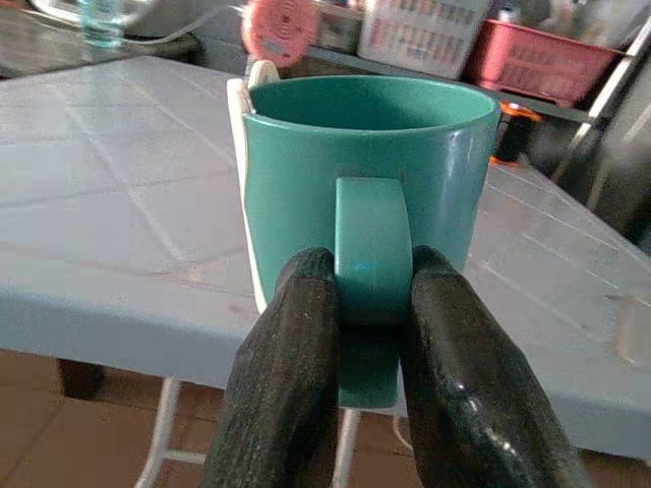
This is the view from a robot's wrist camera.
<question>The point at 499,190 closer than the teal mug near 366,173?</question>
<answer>no</answer>
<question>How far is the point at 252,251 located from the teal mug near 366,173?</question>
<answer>approximately 5.7cm</answer>
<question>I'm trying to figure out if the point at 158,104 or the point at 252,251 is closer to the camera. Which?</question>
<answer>the point at 252,251</answer>
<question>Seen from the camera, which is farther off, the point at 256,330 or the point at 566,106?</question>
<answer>the point at 566,106</answer>
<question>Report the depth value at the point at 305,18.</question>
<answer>approximately 79.3cm</answer>
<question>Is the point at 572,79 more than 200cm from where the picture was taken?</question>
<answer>no</answer>
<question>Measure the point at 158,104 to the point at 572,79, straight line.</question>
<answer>approximately 81.5cm</answer>
